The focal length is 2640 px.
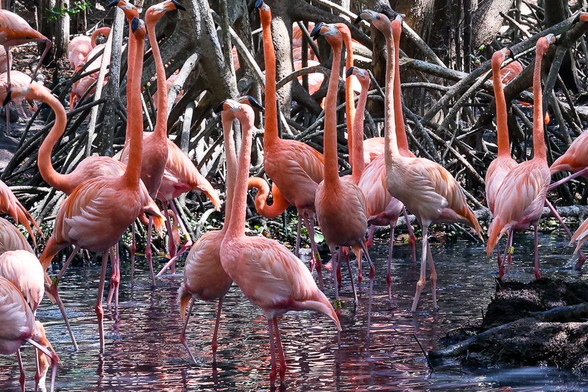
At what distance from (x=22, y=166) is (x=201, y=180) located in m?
3.70

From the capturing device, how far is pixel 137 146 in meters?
13.0

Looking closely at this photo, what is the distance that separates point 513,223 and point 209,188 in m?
2.37

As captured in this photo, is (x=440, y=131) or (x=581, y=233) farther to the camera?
(x=440, y=131)

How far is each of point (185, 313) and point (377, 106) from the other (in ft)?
27.4

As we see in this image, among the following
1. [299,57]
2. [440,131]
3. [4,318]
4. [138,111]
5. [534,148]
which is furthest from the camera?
[299,57]

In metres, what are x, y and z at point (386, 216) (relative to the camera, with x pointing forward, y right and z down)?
(14.97, 0.52, 0.12)

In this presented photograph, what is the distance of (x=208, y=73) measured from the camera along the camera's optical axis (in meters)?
15.4

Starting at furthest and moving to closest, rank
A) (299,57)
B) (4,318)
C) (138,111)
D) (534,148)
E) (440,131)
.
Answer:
(299,57) > (440,131) > (534,148) > (138,111) > (4,318)

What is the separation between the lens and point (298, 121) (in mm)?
21120

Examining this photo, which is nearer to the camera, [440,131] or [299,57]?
[440,131]

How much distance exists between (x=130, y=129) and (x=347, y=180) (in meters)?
1.37

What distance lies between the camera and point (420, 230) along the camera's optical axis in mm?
17936

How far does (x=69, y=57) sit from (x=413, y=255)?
1220 centimetres

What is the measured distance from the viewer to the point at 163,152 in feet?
46.8

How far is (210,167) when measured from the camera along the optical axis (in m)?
18.2

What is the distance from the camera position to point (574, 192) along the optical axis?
20.1 metres

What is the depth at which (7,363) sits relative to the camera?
40.0ft

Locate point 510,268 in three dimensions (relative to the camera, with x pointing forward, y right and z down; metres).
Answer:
(16.20, 1.33, 0.44)

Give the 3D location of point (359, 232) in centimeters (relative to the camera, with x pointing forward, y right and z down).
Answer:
(1370, 34, 19)

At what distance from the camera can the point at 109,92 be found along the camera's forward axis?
54.1ft

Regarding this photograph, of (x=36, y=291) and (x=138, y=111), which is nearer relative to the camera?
(x=36, y=291)

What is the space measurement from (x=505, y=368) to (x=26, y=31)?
16368mm
